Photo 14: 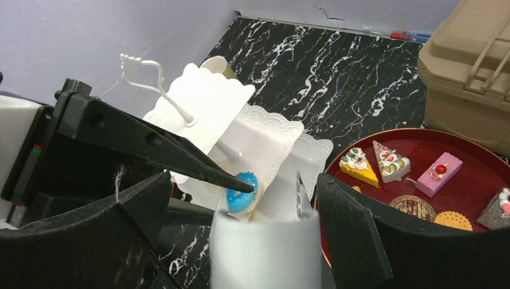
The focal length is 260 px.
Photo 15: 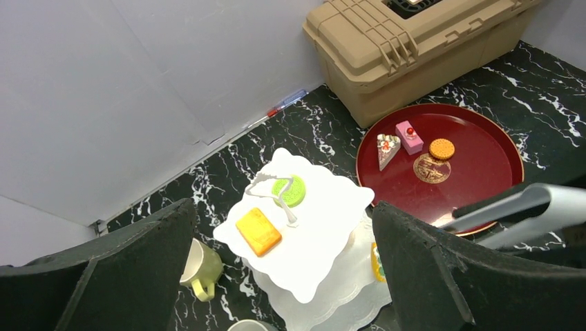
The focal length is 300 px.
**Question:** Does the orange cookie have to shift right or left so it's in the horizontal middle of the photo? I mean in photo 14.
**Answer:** left

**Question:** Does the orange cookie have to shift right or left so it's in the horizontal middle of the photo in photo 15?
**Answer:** left

